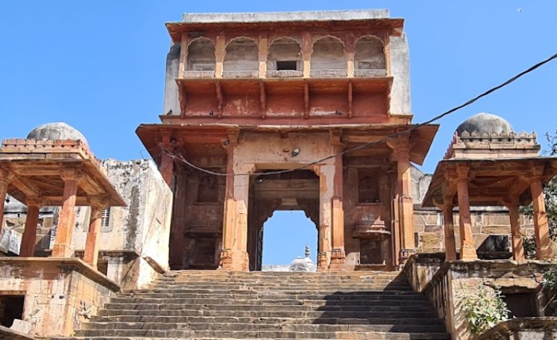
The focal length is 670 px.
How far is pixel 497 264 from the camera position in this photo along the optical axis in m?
11.7

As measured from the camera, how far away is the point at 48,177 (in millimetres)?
14359

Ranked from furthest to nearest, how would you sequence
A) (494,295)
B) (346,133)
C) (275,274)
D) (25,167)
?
(346,133) → (275,274) → (25,167) → (494,295)

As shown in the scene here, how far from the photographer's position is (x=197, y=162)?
70.4 feet

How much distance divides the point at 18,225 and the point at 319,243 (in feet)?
31.7

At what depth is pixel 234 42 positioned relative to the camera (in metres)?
21.5

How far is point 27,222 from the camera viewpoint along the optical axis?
15.5m

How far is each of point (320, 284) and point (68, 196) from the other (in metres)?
5.83

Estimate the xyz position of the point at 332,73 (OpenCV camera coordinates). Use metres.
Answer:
(1.62, -2.92, 20.20)

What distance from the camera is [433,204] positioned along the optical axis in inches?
598

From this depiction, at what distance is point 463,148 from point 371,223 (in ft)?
25.1

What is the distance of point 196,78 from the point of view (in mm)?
20125

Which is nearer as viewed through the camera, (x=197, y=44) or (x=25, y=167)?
(x=25, y=167)

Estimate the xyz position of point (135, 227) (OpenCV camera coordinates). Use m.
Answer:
(-3.36, 1.34, 15.68)

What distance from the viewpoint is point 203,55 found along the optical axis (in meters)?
21.5

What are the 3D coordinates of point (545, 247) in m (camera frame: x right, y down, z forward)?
(5.06, 1.47, 12.68)

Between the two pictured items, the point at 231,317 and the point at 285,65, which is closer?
the point at 231,317

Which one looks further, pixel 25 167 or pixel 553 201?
pixel 553 201

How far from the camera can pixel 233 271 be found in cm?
1659

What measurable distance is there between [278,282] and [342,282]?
147cm

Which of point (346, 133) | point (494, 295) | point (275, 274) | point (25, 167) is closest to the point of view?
point (494, 295)

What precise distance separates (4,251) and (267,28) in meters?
9.98

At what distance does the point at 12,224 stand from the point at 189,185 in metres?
5.70
